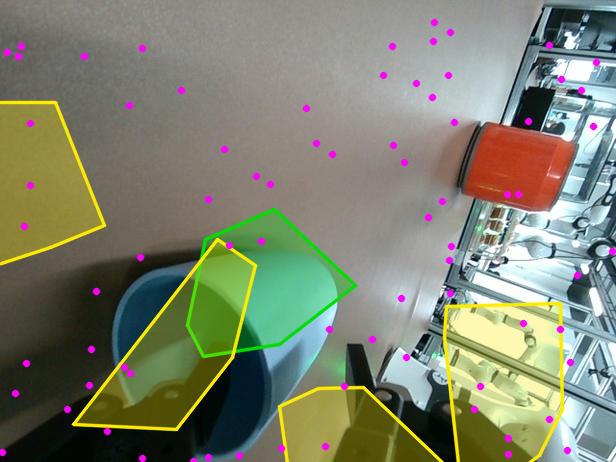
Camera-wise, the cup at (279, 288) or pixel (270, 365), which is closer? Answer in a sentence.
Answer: That's pixel (270, 365).
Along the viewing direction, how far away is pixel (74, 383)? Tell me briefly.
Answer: 15.0 cm from the camera.
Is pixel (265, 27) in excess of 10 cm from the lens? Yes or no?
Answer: Yes.
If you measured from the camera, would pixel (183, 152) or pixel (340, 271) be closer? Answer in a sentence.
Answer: The nearer one is pixel (183, 152).
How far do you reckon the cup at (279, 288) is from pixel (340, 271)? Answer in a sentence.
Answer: I get 23.1 cm.
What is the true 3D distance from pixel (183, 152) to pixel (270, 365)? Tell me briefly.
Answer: ~9.6 cm
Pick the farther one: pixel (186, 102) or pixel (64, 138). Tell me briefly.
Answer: Pixel (186, 102), I'd say.
